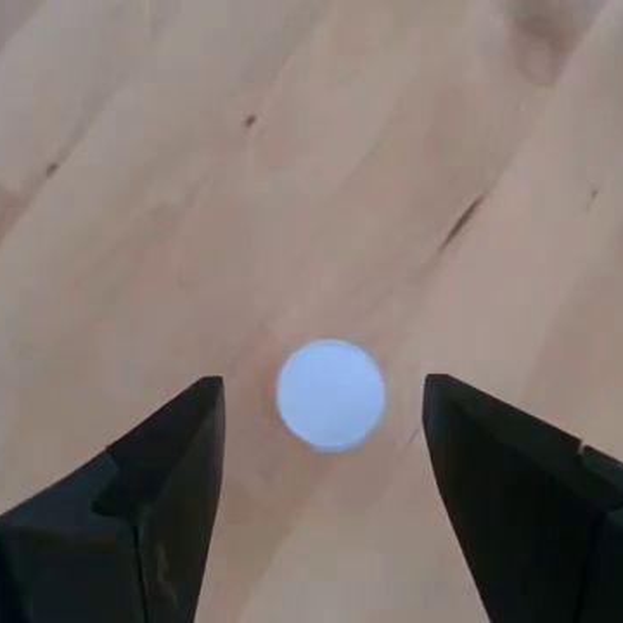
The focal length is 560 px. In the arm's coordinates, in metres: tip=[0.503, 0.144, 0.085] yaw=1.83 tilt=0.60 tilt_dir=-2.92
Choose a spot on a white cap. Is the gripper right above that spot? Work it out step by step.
White cap: pixel (329, 398)
Going straight down, the gripper lands at: (320, 410)
Error right in the image ≈ 0.002 m
Error up in the image ≈ 0.003 m
Image right, in the arm's axes = (cos(yaw), sin(yaw)) = (cos(1.83), sin(1.83)) = (-0.256, 0.967)
Image up, in the arm's axes = (-sin(yaw), cos(yaw)) = (-0.967, -0.256)
Move = error right × image right + error up × image up = 0.002 × (-0.256, 0.967) + 0.003 × (-0.967, -0.256) = (-0.003, 0.001) m
New position = tip + move = (0.503, 0.144) + (-0.003, 0.001) = (0.500, 0.145) m
Length of the move = √((-0.003)² + 0.001²) = 0.003 m
Lined up (within 0.02 m)? 0.003 < 0.02, so yes
